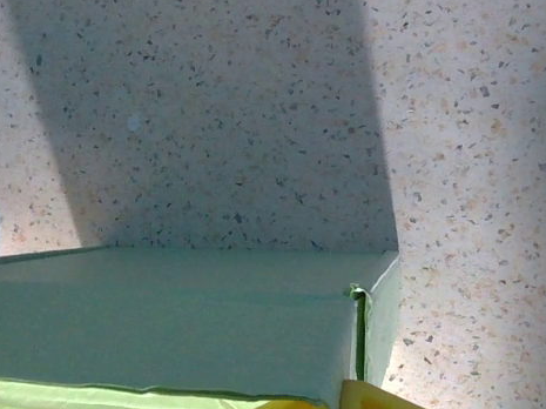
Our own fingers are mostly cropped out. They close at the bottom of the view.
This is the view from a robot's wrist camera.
How far ahead, along the approach direction, is the paper box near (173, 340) from the gripper fingers? [m] A rough figure will do. Just the number.
0.01
Determine the vertical component, in the gripper camera image, of the paper box's offset from the gripper's pointing line. [m] A rough figure will do. Just the number. Count up as positive.
+0.01
Need the left-right offset of the paper box wrt the fingertips. [m] A rough figure will do. Just the number. Positive means right.
-0.04
